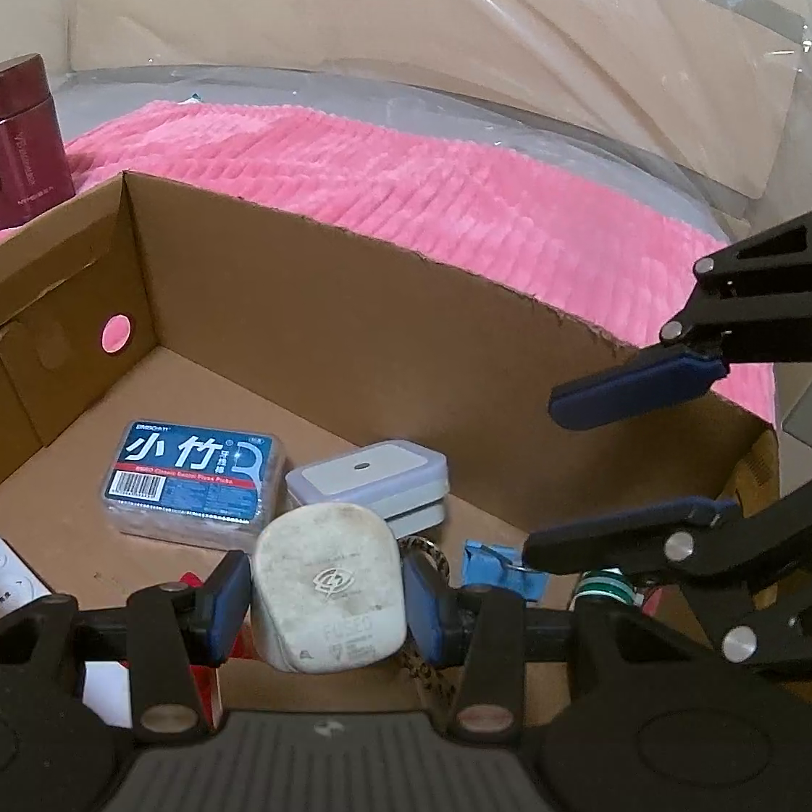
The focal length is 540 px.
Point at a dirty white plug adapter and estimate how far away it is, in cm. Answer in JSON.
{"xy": [327, 589], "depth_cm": 14.1}
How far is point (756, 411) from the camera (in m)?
0.33
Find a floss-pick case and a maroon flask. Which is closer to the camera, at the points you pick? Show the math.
Floss-pick case: pixel (195, 480), depth ≈ 24.7 cm
Maroon flask: pixel (12, 140), depth ≈ 44.1 cm
Comparison: 24.7 < 44.1
Closer to the camera: floss-pick case
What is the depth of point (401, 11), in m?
0.70
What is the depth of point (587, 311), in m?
0.39
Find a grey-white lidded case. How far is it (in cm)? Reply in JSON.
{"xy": [371, 484], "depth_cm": 22.4}
